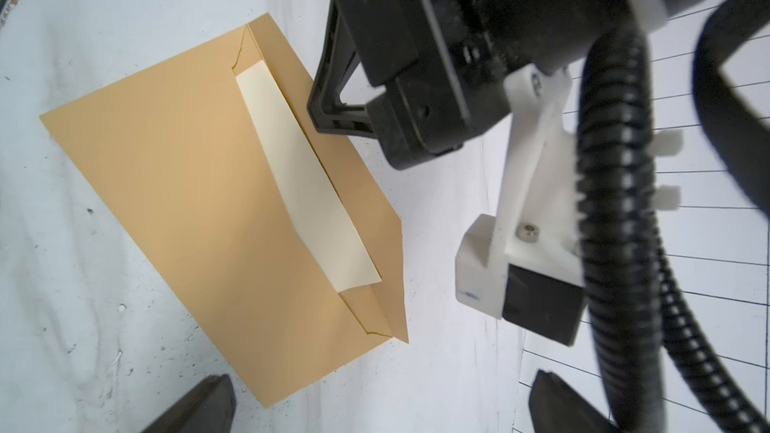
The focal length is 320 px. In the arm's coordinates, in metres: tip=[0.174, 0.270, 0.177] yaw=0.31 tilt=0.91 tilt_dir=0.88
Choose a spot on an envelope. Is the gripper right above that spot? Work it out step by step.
Envelope: pixel (158, 138)
Spot straight below the gripper: (203, 292)
Offset right in the picture ≈ -0.024 m
Offset up in the picture ≈ 0.088 m
Picture right, in the arm's axes = (cos(yaw), sin(yaw)) = (cos(0.31), sin(0.31)) = (0.952, 0.305)
Picture up, in the arm's axes = (-sin(yaw), cos(yaw)) = (-0.305, 0.952)
Move = offset right × picture right + offset up × picture up = -0.024 × (0.952, 0.305) + 0.088 × (-0.305, 0.952) = (-0.050, 0.076) m
Target = tip + move = (0.174, 0.270) + (-0.050, 0.076) = (0.124, 0.346) m
Distance to move = √((-0.050)² + 0.076²) = 0.091 m
Lined up (within 0.02 m)? 0.091 ≥ 0.02, so no
